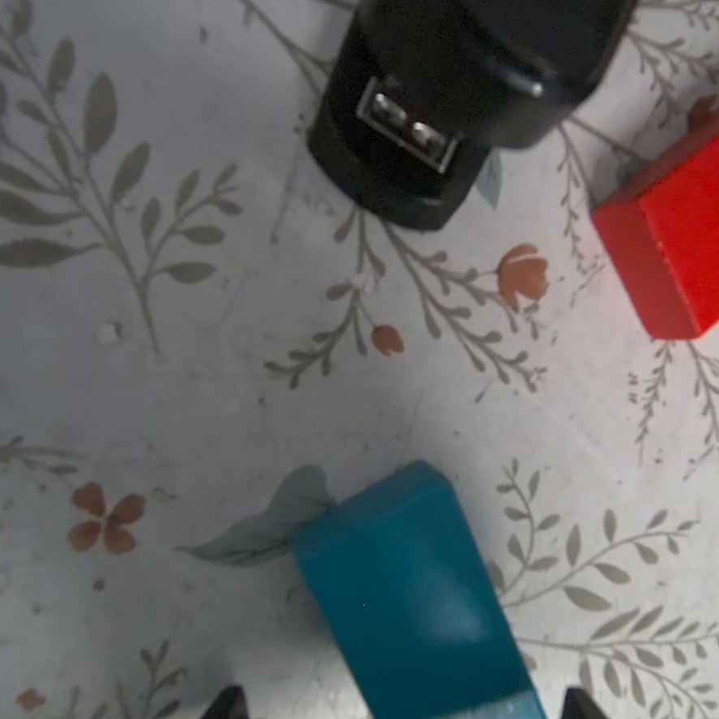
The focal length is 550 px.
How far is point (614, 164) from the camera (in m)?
0.112
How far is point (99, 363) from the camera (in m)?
0.091
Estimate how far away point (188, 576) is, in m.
0.098
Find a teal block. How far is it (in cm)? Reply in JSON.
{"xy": [389, 555], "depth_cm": 9.3}
